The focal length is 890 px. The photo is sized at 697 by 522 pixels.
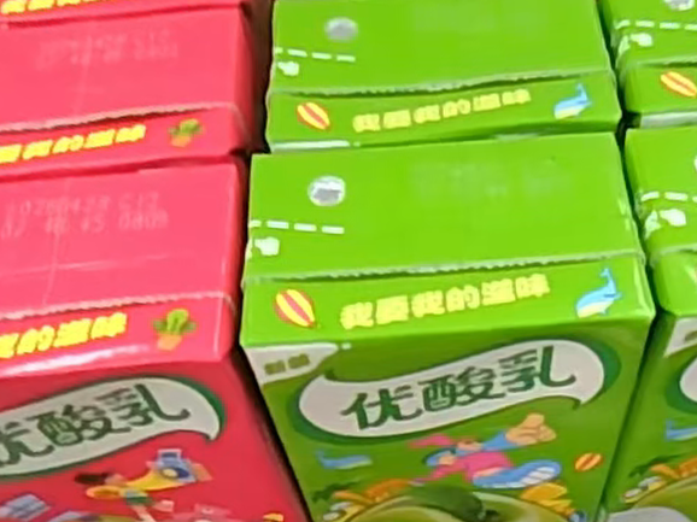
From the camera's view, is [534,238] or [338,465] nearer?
[534,238]

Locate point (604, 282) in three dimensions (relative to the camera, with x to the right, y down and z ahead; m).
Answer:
(0.039, 0.003, 0.133)

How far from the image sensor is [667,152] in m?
0.149

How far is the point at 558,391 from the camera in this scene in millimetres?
148

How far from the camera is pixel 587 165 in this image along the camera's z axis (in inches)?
5.82

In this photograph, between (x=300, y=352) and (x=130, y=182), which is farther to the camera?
(x=130, y=182)

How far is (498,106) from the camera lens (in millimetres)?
159

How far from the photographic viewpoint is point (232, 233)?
5.83 inches

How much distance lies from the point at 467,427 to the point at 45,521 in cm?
8.9

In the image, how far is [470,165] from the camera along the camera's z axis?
0.490 ft

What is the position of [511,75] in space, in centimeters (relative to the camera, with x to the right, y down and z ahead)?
(3.0, -3.4, 16.3)

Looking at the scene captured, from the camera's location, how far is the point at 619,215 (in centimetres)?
14.1

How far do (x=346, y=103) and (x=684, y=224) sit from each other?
0.064 metres

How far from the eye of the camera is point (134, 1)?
187 mm

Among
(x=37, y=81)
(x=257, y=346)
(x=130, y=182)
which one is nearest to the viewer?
(x=257, y=346)

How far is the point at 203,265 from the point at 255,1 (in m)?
0.066

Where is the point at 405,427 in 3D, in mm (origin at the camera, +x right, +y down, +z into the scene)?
(10, 30, 158)

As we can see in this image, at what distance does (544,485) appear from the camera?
0.585 feet

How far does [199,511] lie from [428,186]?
0.277 feet

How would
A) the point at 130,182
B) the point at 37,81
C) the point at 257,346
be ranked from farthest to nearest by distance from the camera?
the point at 37,81, the point at 130,182, the point at 257,346

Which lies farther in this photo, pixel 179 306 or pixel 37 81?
pixel 37 81

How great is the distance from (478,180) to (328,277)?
1.20 inches
